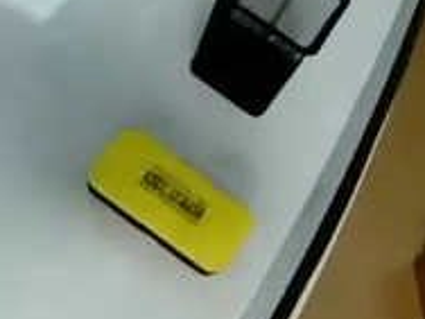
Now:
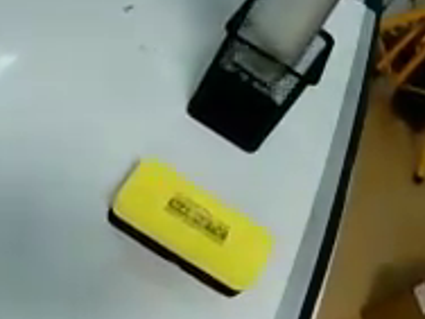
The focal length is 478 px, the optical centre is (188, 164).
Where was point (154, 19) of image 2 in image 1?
out of view
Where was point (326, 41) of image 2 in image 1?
[341, 0]
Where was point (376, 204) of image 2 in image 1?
out of view
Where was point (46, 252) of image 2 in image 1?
[25, 218]
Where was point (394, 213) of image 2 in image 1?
out of view
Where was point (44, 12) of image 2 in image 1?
out of view
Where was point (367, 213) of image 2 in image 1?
out of view
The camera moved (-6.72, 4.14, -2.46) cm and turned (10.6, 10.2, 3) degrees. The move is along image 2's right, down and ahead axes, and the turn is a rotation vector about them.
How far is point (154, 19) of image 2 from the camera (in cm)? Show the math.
Match in image 1: out of view, so can't triangulate
Estimated depth ≈ 46.5 cm
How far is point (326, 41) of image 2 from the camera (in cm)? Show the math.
Match in image 1: (341, 0)
Lens distortion: too large to triangulate
Estimated depth ≈ 37.5 cm
